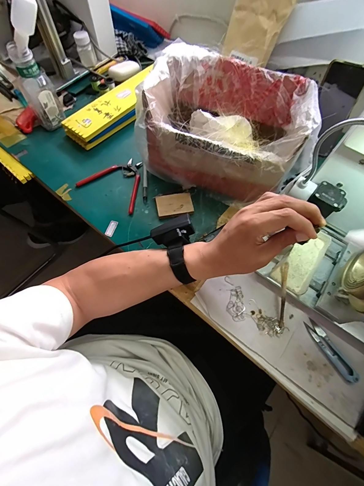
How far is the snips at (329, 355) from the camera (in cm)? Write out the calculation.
Opposite edges: (304, 321), (353, 383)
Actual size ≈ 12.6 cm
Size in pixels = √((353 − 304)² + (383 − 321)²) = 79 px
Focal length ≈ 230 px
Depth = focal length × actual size ÷ size in pixels = 230 × 12.6 ÷ 79 = 36.7 cm
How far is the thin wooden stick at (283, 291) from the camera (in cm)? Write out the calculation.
Opposite edges: (284, 261), (282, 329)
Actual size ≈ 11.5 cm
Size in pixels = √((284 − 282)² + (329 − 261)²) = 68 px
Depth = focal length × actual size ÷ size in pixels = 230 × 11.5 ÷ 68 = 38.9 cm
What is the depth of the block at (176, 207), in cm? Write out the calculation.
Opposite edges: (156, 208), (192, 202)
Actual size ≈ 7.5 cm
Size in pixels = √((192 − 156)² + (208 − 202)²) = 36 px
Depth = focal length × actual size ÷ size in pixels = 230 × 7.5 ÷ 36 = 47.9 cm
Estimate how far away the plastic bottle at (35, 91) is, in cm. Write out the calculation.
Opposite edges: (10, 41), (59, 127)
Actual size ≈ 21.3 cm
Size in pixels = √((59 − 10)² + (127 − 41)²) = 99 px
Depth = focal length × actual size ÷ size in pixels = 230 × 21.3 ÷ 99 = 49.5 cm
